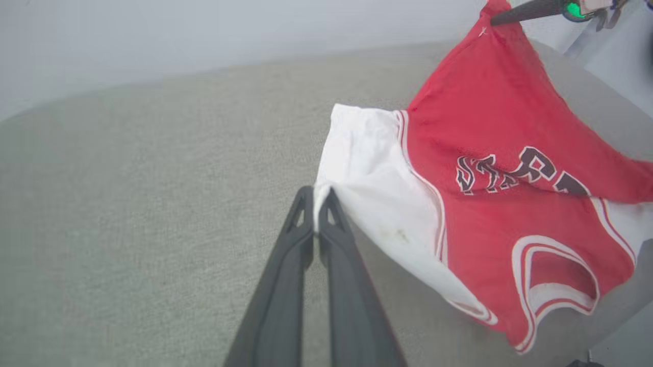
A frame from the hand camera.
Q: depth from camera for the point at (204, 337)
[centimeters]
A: I'd estimate 19.1 cm.
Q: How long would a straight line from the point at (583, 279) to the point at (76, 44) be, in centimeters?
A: About 81.8 cm.
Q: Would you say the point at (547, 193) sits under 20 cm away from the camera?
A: no
